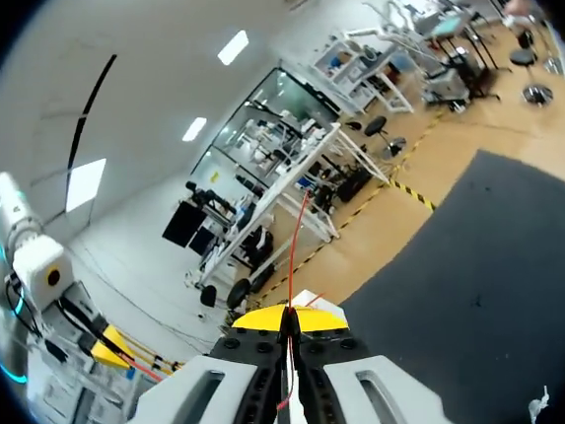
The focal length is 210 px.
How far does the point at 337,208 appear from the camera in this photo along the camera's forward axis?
2.344 metres

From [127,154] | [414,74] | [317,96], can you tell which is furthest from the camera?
[317,96]

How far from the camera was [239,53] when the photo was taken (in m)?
2.978

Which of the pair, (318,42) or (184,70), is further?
(318,42)

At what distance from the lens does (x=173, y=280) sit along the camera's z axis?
2.724 meters

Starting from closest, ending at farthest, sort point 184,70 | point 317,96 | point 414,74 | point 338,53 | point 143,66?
point 143,66 → point 184,70 → point 414,74 → point 338,53 → point 317,96

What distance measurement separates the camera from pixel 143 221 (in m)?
3.134

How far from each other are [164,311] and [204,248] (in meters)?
1.054

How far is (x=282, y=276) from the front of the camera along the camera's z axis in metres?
2.394

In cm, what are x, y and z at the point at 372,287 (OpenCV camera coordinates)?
(17.4, 14.6, 35.8)

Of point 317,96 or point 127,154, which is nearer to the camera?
point 127,154

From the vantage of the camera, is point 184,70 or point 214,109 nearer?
point 184,70

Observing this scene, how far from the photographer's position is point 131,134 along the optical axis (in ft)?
7.074

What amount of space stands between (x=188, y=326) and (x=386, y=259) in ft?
8.257

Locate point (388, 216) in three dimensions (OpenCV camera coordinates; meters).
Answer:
(0.865, 0.033, 1.539)

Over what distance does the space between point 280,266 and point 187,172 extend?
4.567m

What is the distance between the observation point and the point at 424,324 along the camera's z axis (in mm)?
221

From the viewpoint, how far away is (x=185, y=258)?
327.7 cm

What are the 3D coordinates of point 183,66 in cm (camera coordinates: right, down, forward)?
(-134.4, -195.8, 205.9)

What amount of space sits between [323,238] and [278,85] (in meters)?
4.897

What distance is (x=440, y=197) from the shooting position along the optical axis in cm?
115.2

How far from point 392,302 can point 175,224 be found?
96.93 inches

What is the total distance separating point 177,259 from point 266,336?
3609 millimetres
